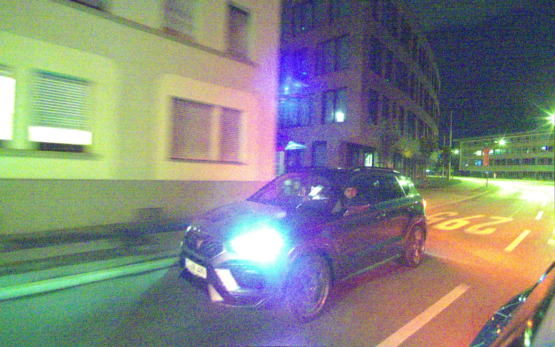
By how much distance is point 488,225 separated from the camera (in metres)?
8.23

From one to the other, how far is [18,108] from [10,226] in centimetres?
222

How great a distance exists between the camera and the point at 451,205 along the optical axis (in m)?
12.7

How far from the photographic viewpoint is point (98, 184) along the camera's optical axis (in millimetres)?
6483

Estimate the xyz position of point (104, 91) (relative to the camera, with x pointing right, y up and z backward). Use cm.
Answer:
(-389, 173, -658)

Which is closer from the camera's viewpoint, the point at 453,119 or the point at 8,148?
the point at 8,148

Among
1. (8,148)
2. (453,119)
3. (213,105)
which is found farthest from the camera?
(453,119)

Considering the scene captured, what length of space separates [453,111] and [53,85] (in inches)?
1863

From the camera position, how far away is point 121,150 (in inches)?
269

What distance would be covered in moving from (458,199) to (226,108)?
12734 mm

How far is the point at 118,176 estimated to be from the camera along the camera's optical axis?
681 cm

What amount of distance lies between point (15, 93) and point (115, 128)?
71.2 inches

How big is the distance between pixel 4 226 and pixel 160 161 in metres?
3.20

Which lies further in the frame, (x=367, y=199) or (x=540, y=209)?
(x=540, y=209)

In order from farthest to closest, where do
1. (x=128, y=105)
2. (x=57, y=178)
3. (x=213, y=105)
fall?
(x=213, y=105)
(x=128, y=105)
(x=57, y=178)

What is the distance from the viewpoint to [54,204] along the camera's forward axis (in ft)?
19.6

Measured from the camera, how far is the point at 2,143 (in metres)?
5.68

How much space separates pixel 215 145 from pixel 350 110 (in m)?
16.7

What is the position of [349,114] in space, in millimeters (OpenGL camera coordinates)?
(6067, 4282, -22864)

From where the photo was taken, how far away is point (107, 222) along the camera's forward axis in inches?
261

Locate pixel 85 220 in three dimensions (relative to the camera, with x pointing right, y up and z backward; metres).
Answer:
(-4.15, -1.07, -6.35)

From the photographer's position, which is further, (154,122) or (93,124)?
(154,122)

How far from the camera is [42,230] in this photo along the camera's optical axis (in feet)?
19.2
